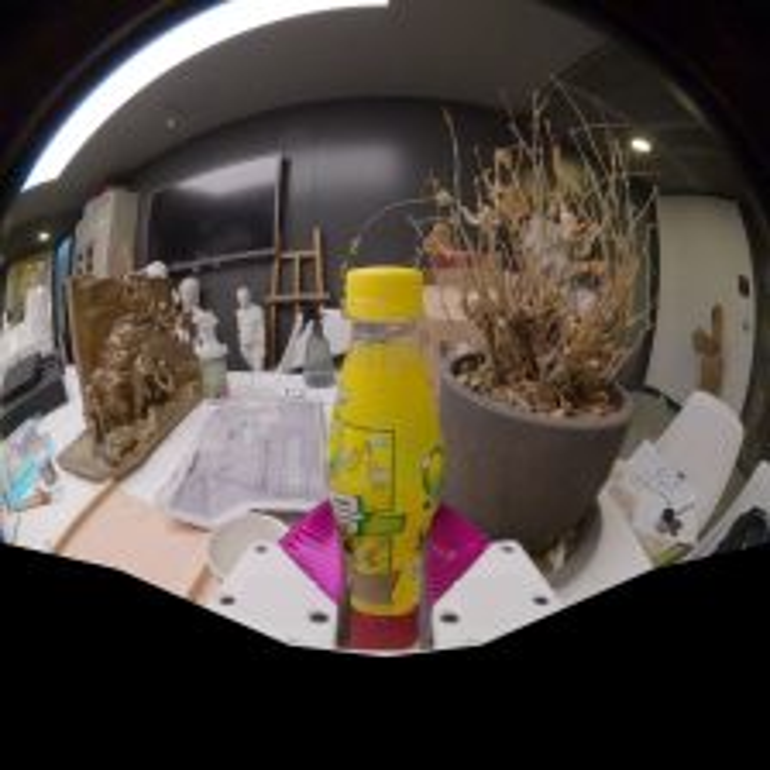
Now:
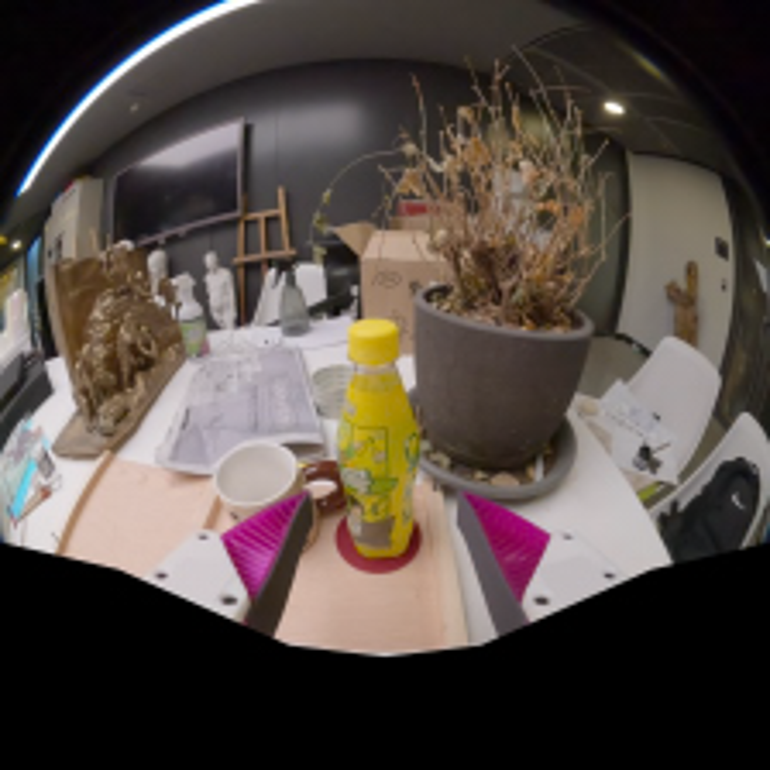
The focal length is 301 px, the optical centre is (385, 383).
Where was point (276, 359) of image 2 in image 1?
[295, 412]
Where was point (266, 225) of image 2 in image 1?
[301, 265]
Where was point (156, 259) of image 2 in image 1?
[187, 287]
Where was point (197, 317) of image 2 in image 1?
[217, 359]
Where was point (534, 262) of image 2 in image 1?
[576, 336]
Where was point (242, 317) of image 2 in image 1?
[271, 358]
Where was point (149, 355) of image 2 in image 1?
[165, 390]
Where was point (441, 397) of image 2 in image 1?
[462, 483]
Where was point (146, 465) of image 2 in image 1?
[146, 504]
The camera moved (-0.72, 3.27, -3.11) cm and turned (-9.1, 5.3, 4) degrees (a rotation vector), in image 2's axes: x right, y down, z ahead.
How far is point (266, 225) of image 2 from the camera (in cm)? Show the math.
In image 1: (301, 265)
Lens distortion: too large to triangulate
Depth by eye ≈ 197.6 cm
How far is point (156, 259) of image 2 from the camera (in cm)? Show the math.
In image 1: (187, 287)
Lens distortion: too large to triangulate
Depth by eye ≈ 178.6 cm
